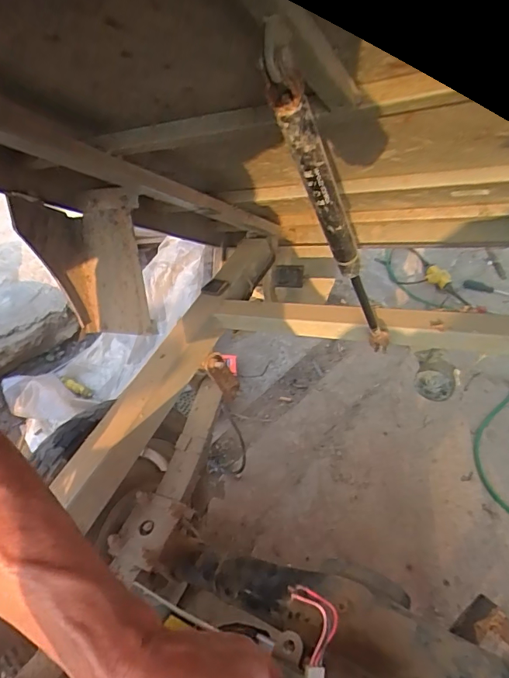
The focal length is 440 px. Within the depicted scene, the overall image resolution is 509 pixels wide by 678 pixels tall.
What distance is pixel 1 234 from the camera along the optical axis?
1371 millimetres

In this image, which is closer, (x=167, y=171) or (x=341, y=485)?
(x=167, y=171)

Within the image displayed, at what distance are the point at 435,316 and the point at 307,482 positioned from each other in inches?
24.30

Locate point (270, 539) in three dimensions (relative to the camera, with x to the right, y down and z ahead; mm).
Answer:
(34, 433, 955)

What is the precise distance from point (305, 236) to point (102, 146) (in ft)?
1.787

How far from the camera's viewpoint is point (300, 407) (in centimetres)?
121.7

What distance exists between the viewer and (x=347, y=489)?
3.358ft

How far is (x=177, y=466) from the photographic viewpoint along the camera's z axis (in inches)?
28.01

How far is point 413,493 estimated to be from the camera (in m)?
1.017

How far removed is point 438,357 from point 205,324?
0.351m

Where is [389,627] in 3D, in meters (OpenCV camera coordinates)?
(0.150, 0.321, 0.493)

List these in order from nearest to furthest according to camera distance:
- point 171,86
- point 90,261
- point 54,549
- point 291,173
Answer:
1. point 54,549
2. point 171,86
3. point 291,173
4. point 90,261

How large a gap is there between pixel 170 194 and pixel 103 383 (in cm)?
76.4

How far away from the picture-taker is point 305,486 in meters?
1.037

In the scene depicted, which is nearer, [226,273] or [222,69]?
[222,69]

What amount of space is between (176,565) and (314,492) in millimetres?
448

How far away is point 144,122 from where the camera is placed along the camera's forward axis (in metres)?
0.473

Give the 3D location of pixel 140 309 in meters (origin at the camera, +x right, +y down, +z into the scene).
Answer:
(-0.180, -0.046, 0.696)

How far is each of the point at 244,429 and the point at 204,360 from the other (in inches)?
20.64

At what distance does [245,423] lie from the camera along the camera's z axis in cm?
118.3

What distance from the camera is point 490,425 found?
1164 mm

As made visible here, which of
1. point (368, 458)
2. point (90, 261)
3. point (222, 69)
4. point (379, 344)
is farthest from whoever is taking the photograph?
point (368, 458)

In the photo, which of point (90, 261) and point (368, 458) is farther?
point (368, 458)
